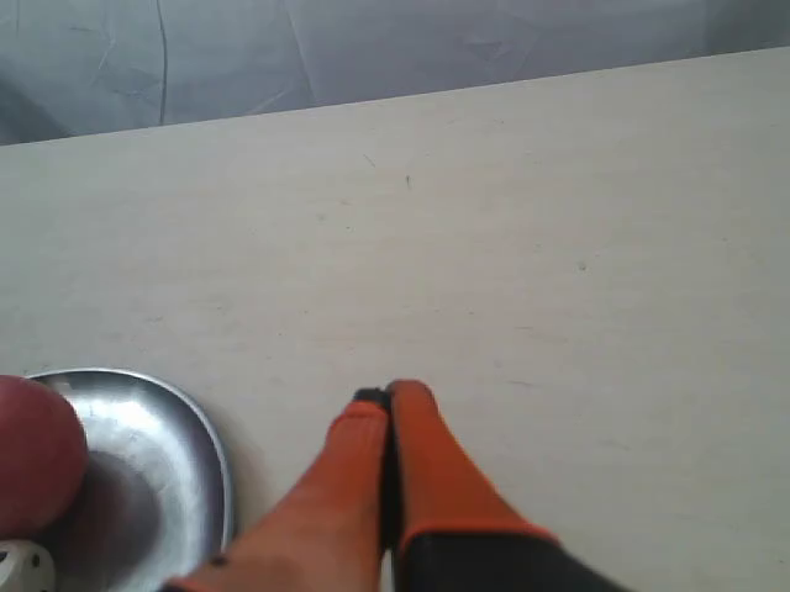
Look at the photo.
the red ball @ [31, 450] above/below tool axis (wrist cam)	11 cm down.
tool tip to the red ball @ [31, 450] along axis	14 cm.
